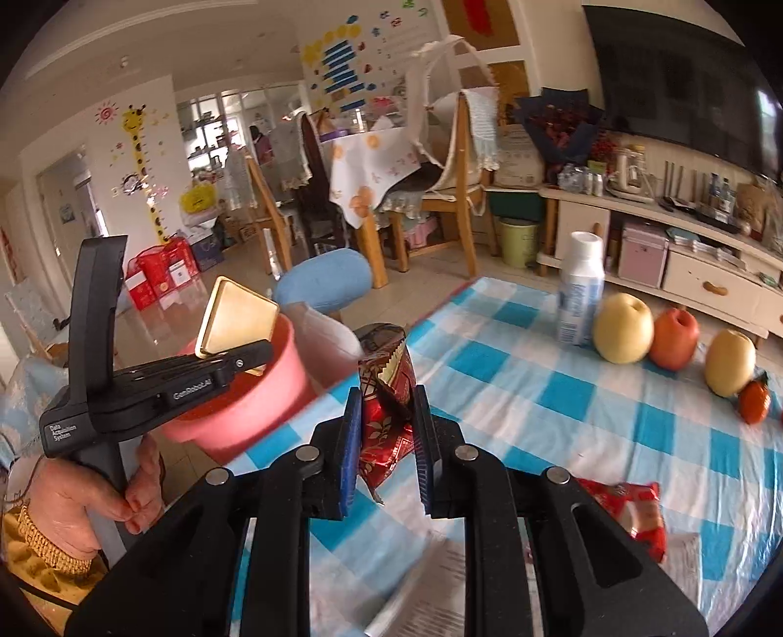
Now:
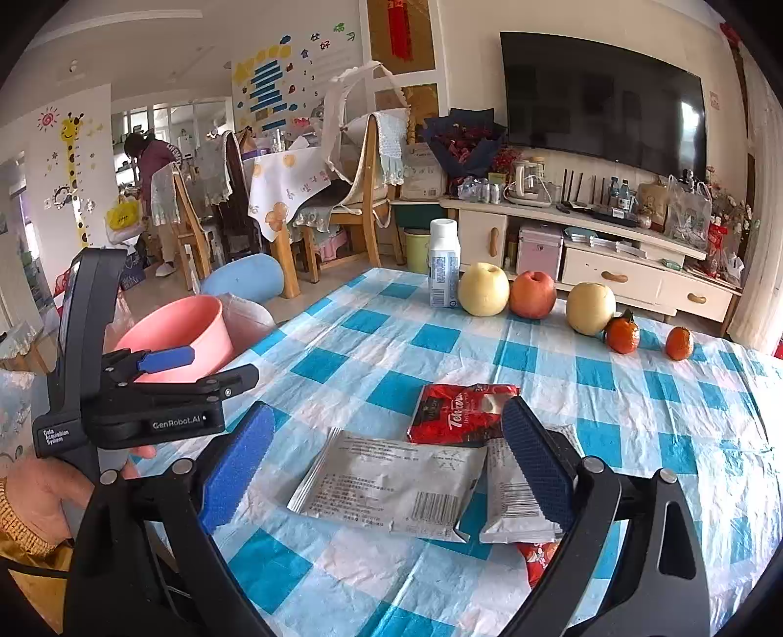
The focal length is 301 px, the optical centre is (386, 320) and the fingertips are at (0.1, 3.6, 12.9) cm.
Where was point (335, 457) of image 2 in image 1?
[433, 578]
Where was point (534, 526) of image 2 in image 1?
out of view
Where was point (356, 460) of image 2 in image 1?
[460, 589]
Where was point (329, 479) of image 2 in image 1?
[421, 608]
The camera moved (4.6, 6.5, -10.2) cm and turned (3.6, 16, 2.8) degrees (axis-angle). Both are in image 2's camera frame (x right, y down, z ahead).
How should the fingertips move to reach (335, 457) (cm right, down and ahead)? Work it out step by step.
Match in image 1: (433, 578)
Lens distortion: too large to triangulate
Depth ≈ 24.1 cm
Right of the camera ≈ -4.5 cm
Down from the camera ≈ 12.0 cm
Offset = (right, down, depth) - fingertips = (-4.5, 12.0, 24.1) - (0.1, 3.6, 12.9) = (-4.6, 8.4, 11.2) cm
Between the fingers? no
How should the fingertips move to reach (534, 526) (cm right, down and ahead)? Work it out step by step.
Match in image 1: out of view, so can't triangulate
Depth ≈ 14.1 cm
Right of the camera ≈ 9.4 cm
Down from the camera ≈ 13.2 cm
Offset = (right, down, depth) - fingertips = (9.4, 13.2, 14.1) - (0.1, 3.6, 12.9) = (9.3, 9.6, 1.2) cm
Between the fingers? no
